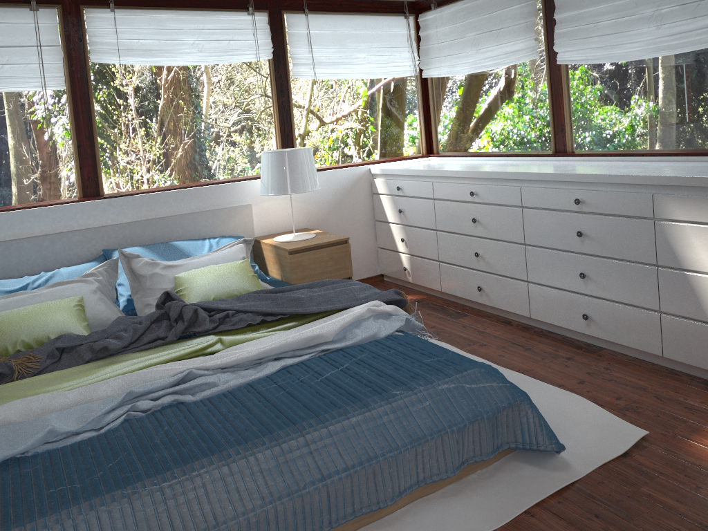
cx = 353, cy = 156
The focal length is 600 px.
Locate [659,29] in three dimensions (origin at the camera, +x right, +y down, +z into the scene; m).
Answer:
(1.62, -0.67, 3.20)

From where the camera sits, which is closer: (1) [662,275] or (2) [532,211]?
(1) [662,275]

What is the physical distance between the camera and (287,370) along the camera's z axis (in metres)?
2.32

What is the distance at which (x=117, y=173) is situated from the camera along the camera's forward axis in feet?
12.6

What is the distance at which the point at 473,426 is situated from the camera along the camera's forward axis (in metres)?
2.01

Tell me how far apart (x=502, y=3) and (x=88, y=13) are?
271 cm

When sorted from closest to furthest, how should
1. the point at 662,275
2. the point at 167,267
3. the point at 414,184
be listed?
the point at 662,275
the point at 167,267
the point at 414,184

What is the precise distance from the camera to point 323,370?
7.52ft

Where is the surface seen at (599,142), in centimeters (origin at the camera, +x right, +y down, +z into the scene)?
(151, -9, 372)

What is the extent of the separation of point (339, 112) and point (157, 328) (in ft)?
8.04

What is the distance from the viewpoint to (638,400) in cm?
246

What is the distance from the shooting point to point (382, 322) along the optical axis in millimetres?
2624

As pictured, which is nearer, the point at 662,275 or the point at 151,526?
the point at 151,526

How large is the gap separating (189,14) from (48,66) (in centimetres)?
94

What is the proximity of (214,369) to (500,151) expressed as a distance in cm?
282

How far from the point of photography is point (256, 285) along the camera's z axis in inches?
129

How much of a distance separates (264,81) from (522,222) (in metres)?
2.09

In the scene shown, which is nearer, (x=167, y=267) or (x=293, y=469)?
(x=293, y=469)

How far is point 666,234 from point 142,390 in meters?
2.22

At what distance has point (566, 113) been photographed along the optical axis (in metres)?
3.89

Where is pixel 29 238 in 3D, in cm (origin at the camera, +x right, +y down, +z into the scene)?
(-185, 47, 343)

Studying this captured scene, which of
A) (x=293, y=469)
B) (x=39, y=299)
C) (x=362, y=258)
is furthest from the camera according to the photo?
(x=362, y=258)

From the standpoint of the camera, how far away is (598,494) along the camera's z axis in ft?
6.20
